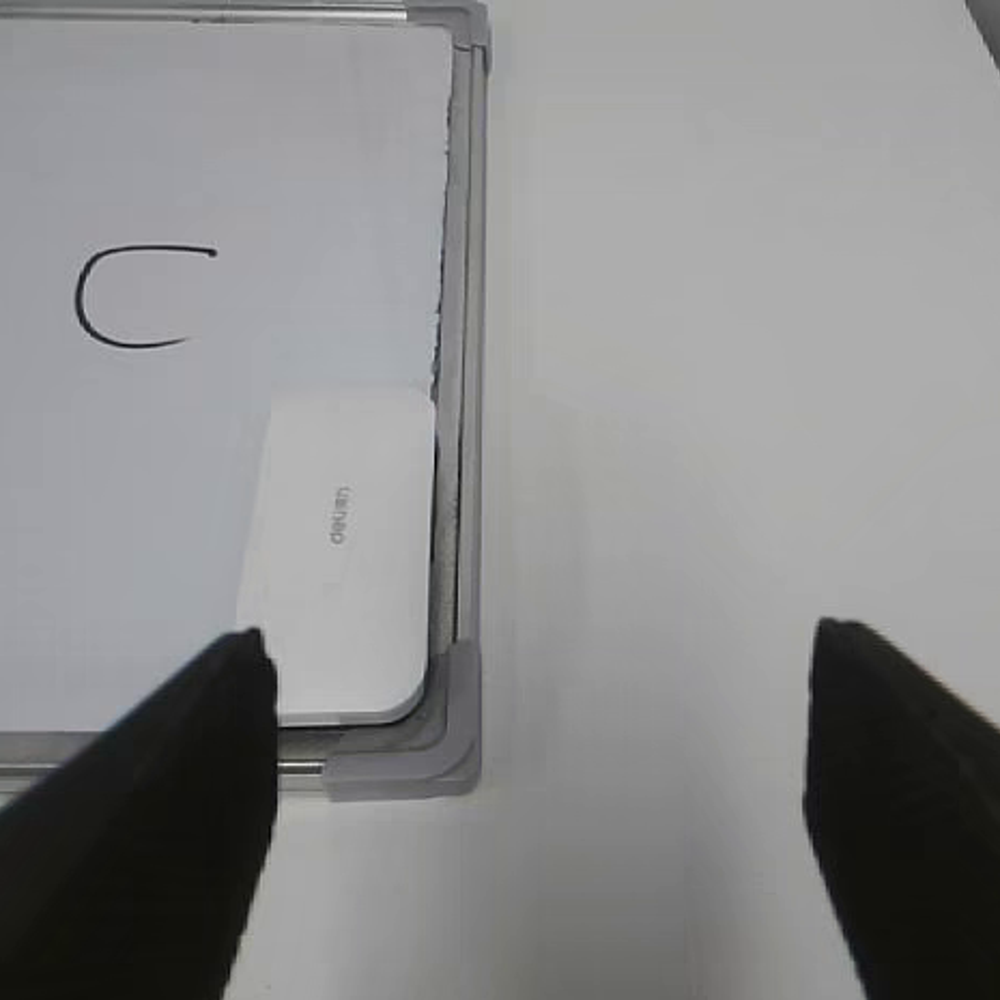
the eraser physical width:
6.2cm
